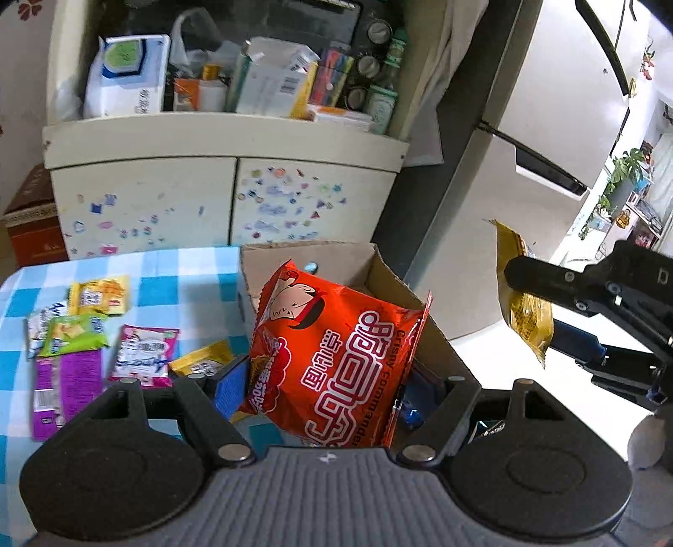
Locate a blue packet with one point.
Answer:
(410, 414)

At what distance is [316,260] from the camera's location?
39.7cm

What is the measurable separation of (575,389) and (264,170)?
120.9 cm

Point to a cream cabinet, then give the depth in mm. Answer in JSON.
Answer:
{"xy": [226, 185], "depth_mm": 401}

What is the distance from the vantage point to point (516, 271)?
0.432ft

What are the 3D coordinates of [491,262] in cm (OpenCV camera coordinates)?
(36.5, -5.6, 62.9)

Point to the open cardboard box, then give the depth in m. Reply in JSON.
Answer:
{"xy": [386, 274], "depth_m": 0.418}

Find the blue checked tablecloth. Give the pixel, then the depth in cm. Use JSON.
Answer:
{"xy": [189, 277], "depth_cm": 39.5}

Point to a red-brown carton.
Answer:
(29, 227)

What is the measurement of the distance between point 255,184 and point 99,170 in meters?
0.223

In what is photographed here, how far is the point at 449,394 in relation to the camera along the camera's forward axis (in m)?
0.088

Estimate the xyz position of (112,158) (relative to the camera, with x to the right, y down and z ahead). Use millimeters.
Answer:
(-271, -162, 300)

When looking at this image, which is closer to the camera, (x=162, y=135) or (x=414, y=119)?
(x=162, y=135)

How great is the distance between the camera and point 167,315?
34.0 cm

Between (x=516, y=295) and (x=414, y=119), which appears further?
(x=414, y=119)

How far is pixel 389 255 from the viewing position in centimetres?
65.7

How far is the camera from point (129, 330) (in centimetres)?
29.6

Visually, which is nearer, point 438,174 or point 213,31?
point 213,31

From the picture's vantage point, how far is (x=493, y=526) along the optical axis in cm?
3.6

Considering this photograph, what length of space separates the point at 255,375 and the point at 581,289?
5.70 inches

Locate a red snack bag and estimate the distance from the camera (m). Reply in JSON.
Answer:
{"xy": [336, 357], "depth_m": 0.126}

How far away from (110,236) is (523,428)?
0.487m

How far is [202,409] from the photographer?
76 millimetres
